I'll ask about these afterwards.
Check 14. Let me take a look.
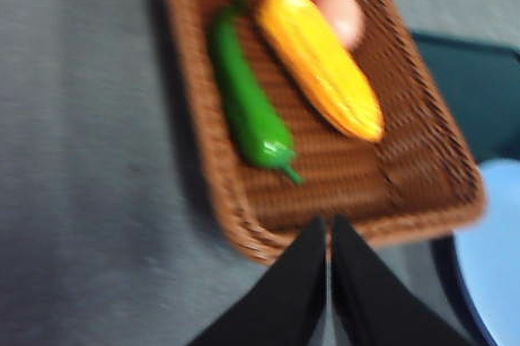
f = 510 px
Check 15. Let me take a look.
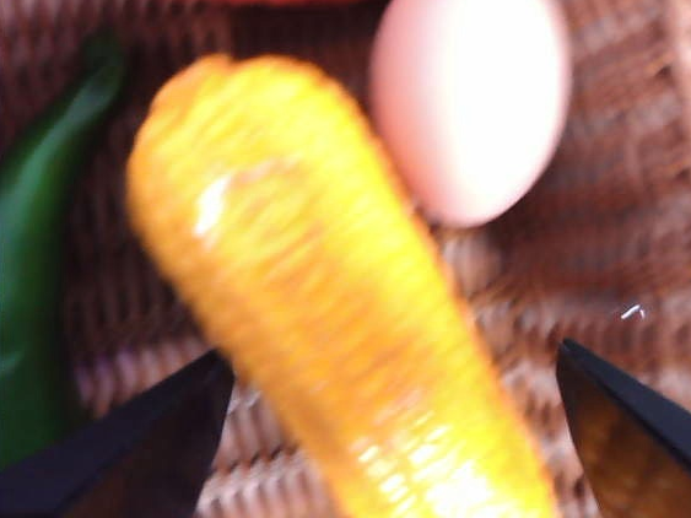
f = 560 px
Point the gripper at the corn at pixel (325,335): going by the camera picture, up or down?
up
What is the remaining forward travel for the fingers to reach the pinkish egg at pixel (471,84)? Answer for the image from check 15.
roughly 0.7 inches
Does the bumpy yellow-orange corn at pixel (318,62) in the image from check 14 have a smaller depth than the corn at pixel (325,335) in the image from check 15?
nope
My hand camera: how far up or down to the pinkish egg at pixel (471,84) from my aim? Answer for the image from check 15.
up 2.3 inches
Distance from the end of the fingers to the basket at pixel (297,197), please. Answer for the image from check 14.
roughly 9.0 inches
